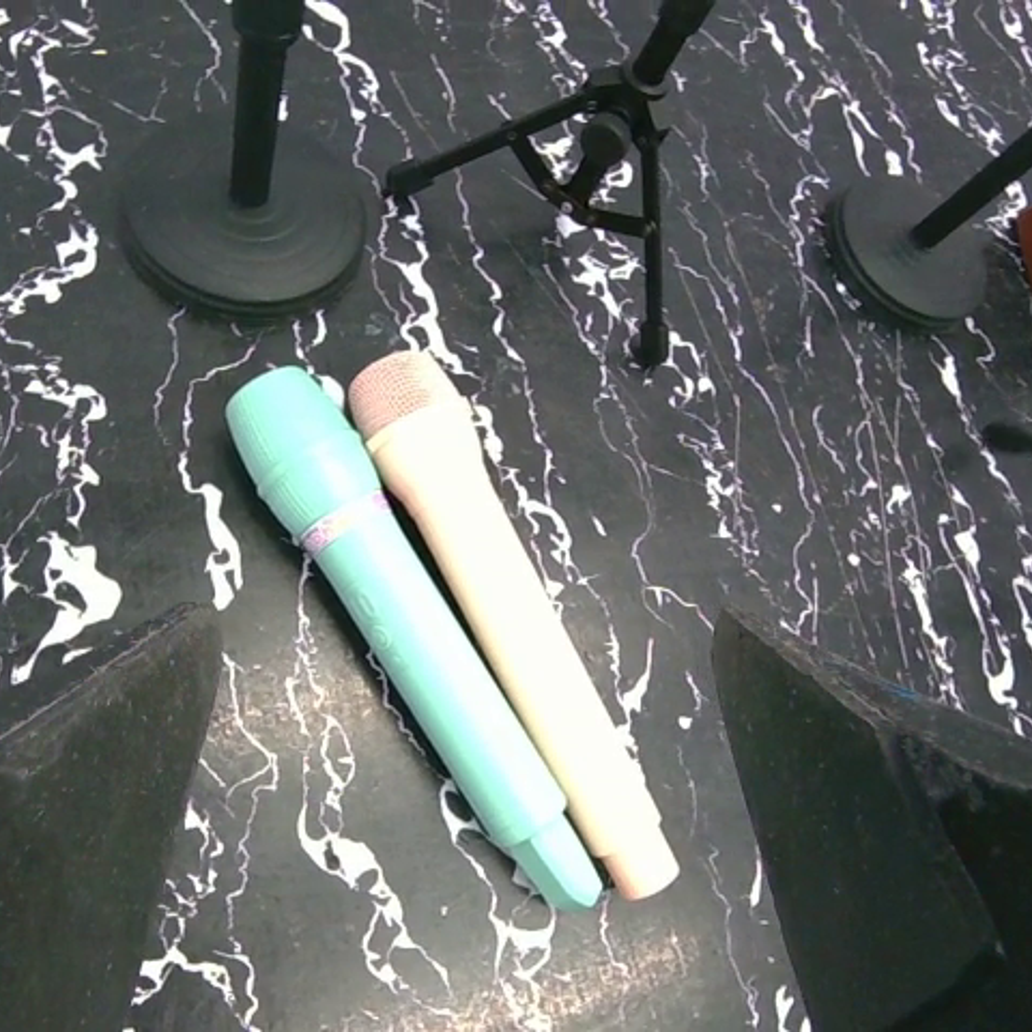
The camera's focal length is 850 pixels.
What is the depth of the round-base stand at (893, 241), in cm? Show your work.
Physical size: about 10.3 cm
Endpoints: (845, 193), (967, 315)
Apparent size = sqrt((967 - 845)^2 + (315 - 193)^2) = 173 px
Distance from the camera = focal length * physical size / apparent size = 850 * 10.3 / 173 = 50.6 cm
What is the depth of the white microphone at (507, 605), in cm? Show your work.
Physical size: about 23.0 cm
Endpoints: (385, 360), (651, 893)
Apparent size = sqrt((651 - 385)^2 + (893 - 360)^2) = 596 px
Distance from the camera = focal length * physical size / apparent size = 850 * 23.0 / 596 = 32.8 cm
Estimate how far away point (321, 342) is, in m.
0.381
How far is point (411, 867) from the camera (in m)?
0.317
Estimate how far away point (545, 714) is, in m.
0.324
